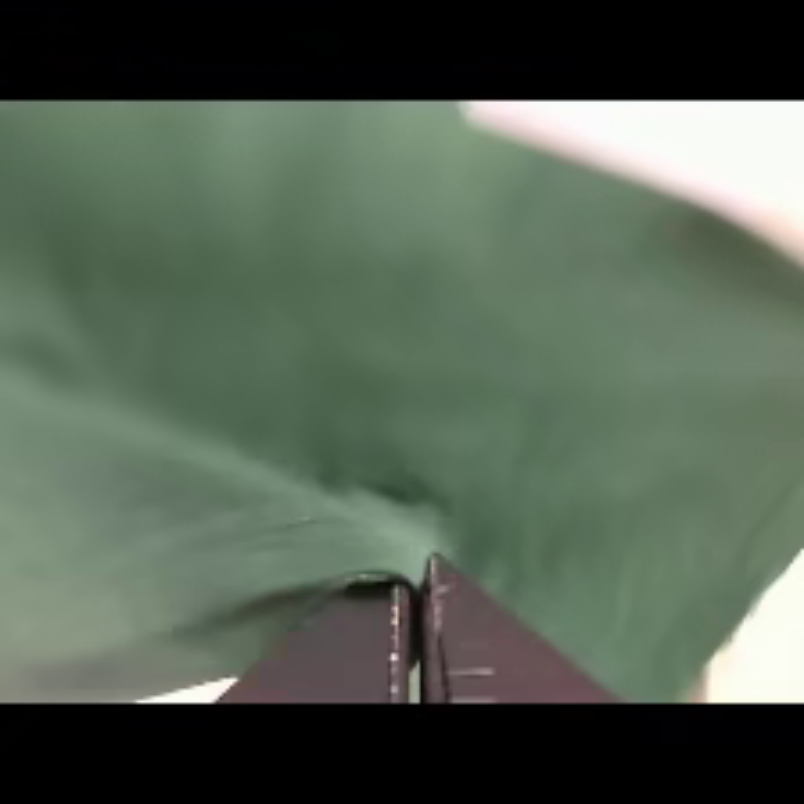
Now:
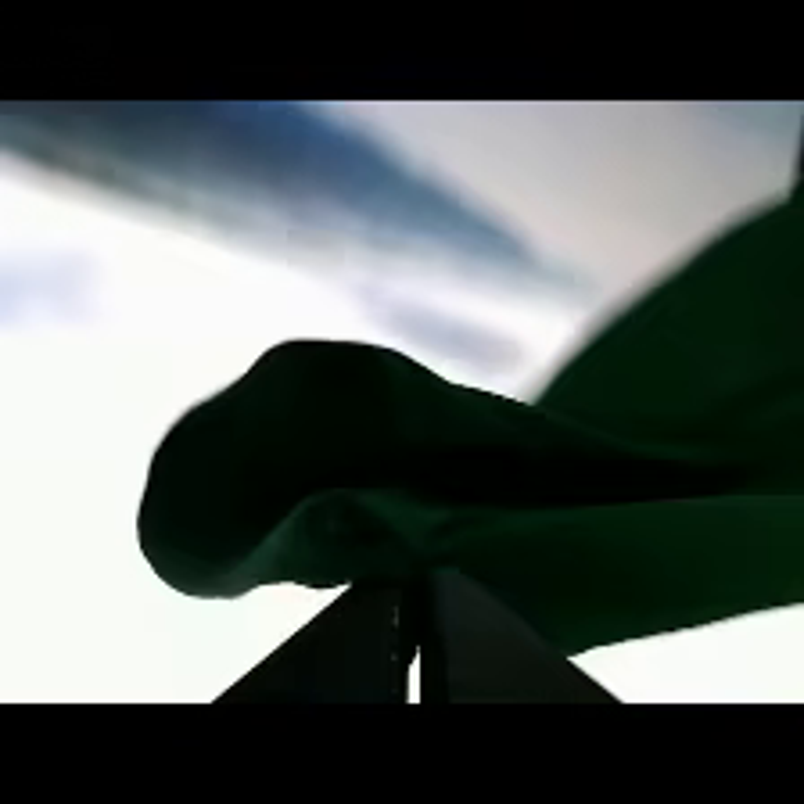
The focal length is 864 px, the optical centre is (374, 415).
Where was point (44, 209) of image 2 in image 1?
out of view
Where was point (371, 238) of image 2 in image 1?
out of view
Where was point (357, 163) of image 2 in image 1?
out of view
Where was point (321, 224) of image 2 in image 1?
out of view
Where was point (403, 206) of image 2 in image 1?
out of view
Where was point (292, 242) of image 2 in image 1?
out of view
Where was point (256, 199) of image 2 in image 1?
out of view
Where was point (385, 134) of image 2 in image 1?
out of view
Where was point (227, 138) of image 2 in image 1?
out of view
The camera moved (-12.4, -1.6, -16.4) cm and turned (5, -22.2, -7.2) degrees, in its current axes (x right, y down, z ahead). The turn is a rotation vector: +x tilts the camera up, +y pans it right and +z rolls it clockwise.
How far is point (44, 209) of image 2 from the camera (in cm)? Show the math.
In image 1: out of view, so can't triangulate
Estimated depth ≈ 39.5 cm
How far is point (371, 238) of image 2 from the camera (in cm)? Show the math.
In image 1: out of view, so can't triangulate
Estimated depth ≈ 45.6 cm
